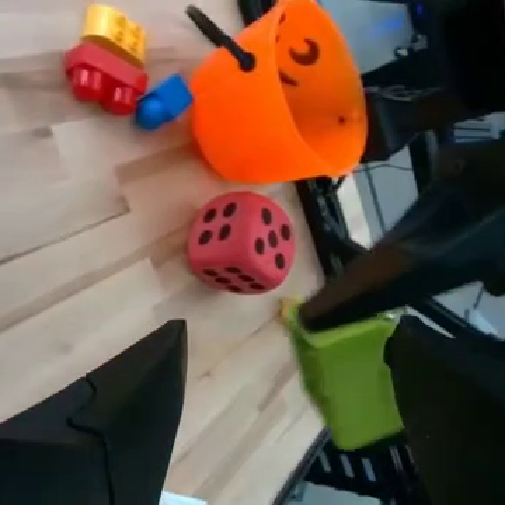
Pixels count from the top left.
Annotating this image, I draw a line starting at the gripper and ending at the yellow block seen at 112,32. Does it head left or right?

left

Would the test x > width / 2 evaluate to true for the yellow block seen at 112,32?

no

